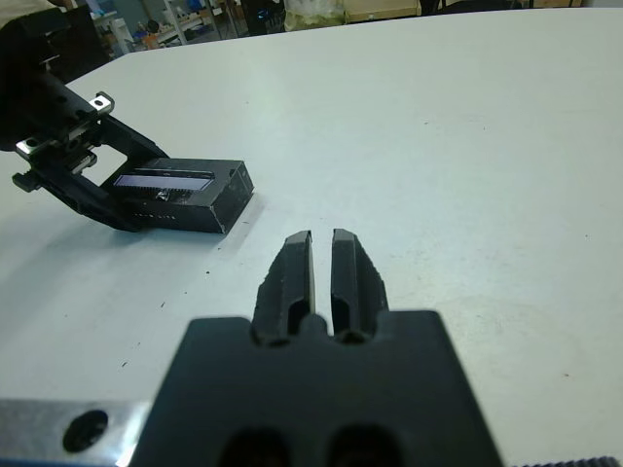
Operator: Tell me whether the spot at (x=591, y=272) is closer to the camera than the spot at (x=91, y=85).
Robot: Yes.
Operator: From this vantage point, how far off is the spot at (x=472, y=105), in centimetres?
Robot: 26.7 centimetres.
Operator: How far away from the viewer does the spot at (x=63, y=68) sit, in centimetres?
Robot: 153.4 centimetres.
Operator: which is deeper the spot at (x=497, y=20) or the spot at (x=606, y=158)
Robot: The spot at (x=497, y=20).
Operator: how far away is the spot at (x=223, y=282) from the camera in this shot
In centimetres, please.
Robot: 17.5 centimetres.
Operator: How far apart, point to point, are the spot at (x=606, y=158) and the spot at (x=591, y=272), in centimetres?
Robot: 10.8 centimetres.
Operator: Report the point-to-point distance between the spot at (x=472, y=105) and the spot at (x=223, y=282). In centimetres, please.
Robot: 26.8 centimetres.
